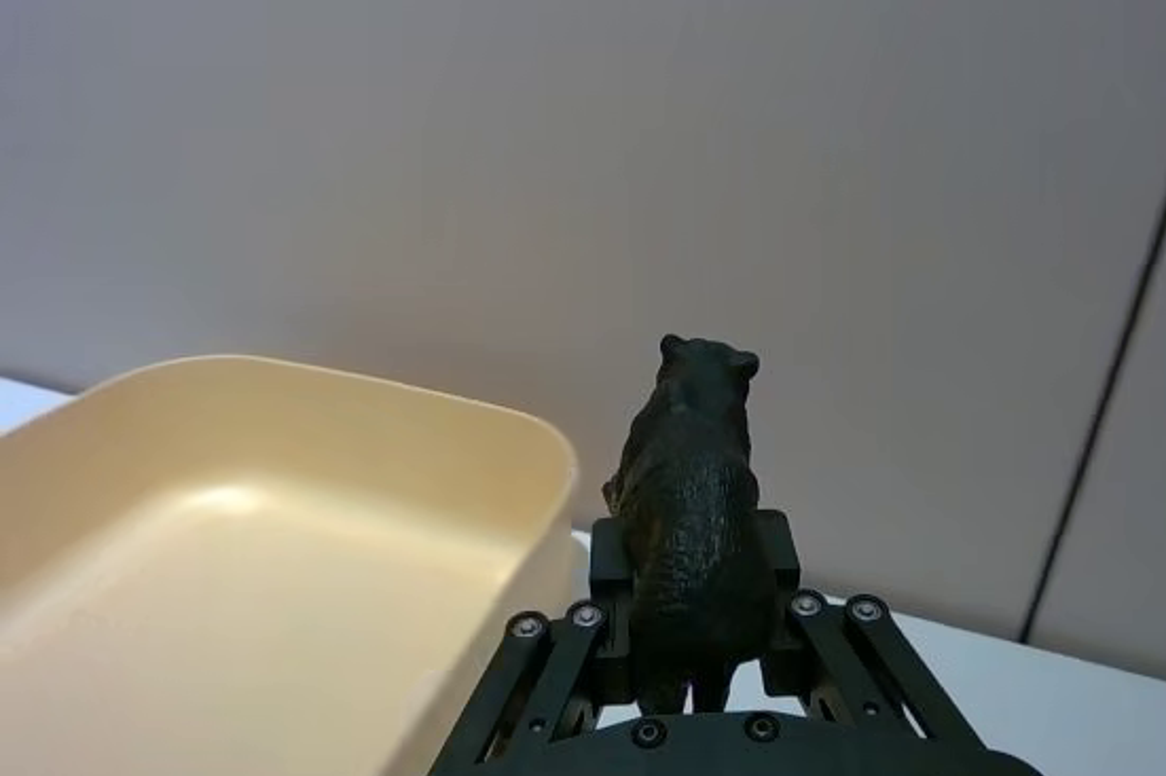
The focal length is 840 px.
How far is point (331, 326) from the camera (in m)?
0.44
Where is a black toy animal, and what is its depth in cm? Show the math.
Location: (690, 468)
Opposite edges: (623, 529), (756, 517)
Size in the image = sqrt((756 - 623)^2 + (529 - 517)^2) = 134 px
True size: about 2.5 cm
Distance = focal length * true size / size in the image = 840 * 2.5 / 134 = 15.7 cm
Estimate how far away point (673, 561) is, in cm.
14.6
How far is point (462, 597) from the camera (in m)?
0.39
